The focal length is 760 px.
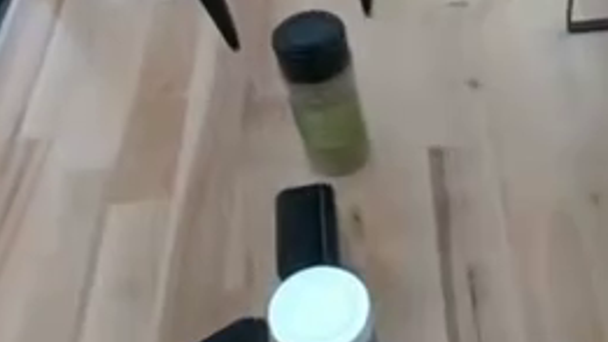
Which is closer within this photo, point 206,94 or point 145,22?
point 206,94

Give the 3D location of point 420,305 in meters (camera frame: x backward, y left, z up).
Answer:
(-0.438, -0.070, -0.080)

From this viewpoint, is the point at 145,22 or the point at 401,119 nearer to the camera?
the point at 401,119

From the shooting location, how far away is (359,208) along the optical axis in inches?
19.54

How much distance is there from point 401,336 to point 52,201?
27.6 cm

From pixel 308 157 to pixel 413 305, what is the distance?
134 millimetres

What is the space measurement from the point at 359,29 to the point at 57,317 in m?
0.314

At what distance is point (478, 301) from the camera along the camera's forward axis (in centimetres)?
43.1

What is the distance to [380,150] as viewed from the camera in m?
0.525

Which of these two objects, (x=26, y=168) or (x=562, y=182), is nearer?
(x=562, y=182)

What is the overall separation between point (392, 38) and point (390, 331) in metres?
0.261

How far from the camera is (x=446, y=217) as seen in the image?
1.560ft

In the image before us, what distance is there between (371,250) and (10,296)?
0.236m

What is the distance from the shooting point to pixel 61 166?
1.901ft

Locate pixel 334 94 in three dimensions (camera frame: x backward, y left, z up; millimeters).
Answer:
(-464, -20, 46)

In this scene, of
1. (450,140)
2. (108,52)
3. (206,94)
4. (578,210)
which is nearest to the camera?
(578,210)

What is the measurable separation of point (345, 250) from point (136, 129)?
0.205m

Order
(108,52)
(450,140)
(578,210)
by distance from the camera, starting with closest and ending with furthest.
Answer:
1. (578,210)
2. (450,140)
3. (108,52)

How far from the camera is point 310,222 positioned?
0.389 meters

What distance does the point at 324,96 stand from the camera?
46.4 cm

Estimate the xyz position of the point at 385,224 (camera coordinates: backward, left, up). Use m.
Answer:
(-0.483, -0.054, -0.035)

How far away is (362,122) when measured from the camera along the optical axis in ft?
1.649

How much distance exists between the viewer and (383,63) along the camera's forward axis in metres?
0.584
